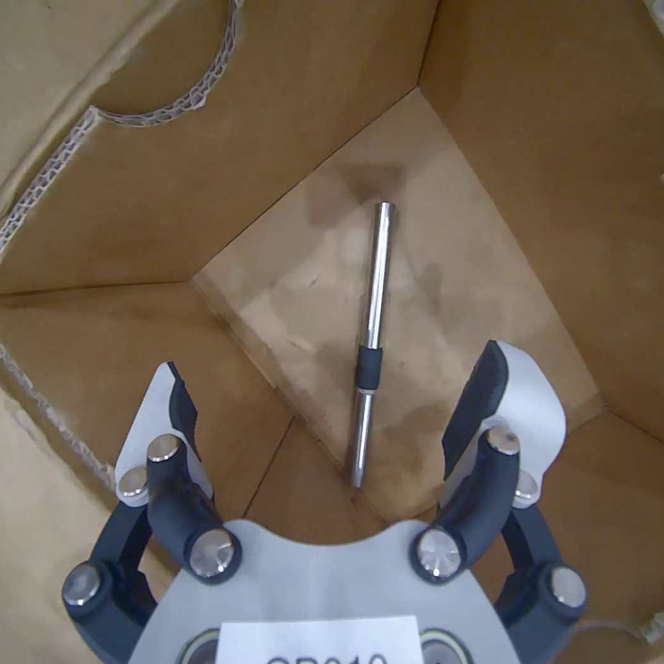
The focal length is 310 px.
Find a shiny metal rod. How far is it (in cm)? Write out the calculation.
Position in the image: (370, 353)
Opposite edges: (354, 485), (388, 201)
Span in the image = √((388 - 354)² + (485 - 201)²) = 286 px
Actual span ≈ 22.8 cm
Distance = focal length · actual span / span in the image = 310 · 22.8 / 286 = 24.7 cm
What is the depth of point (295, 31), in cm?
9.8
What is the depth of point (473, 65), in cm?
13.8
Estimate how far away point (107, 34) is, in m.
0.072
